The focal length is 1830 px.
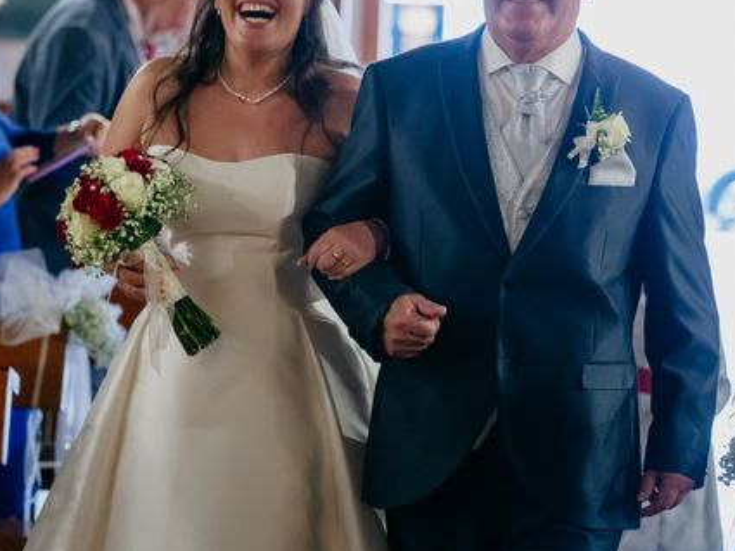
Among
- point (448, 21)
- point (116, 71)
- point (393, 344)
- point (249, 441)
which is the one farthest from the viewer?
point (448, 21)

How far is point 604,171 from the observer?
10.5ft

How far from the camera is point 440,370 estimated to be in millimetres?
3312

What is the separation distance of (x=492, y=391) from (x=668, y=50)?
5357 mm

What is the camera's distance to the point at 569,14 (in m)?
3.38

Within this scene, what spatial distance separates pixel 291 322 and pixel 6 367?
1.92 metres

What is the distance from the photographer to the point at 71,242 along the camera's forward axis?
3574mm

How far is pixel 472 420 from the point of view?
327cm

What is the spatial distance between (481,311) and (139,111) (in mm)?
1029

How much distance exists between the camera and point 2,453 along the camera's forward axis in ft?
14.7

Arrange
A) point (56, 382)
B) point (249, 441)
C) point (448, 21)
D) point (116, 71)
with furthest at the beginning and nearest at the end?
point (448, 21)
point (116, 71)
point (56, 382)
point (249, 441)

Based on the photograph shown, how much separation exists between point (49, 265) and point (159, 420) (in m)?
3.14

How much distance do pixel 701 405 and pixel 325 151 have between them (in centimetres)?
101

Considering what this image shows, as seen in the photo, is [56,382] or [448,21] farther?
[448,21]

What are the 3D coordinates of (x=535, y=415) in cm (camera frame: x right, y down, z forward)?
(29, 25, 321)

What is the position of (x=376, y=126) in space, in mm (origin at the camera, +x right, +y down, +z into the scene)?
(16, -277, 3399)

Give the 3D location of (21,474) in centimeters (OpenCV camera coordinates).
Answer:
(-100, 57, 533)

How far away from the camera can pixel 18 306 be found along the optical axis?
546cm

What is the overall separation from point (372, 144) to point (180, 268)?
1.97 feet

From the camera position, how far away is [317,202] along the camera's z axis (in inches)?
139

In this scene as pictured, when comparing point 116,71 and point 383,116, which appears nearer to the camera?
point 383,116

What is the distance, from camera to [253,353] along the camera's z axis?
3.78 m

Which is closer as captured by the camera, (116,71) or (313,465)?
(313,465)
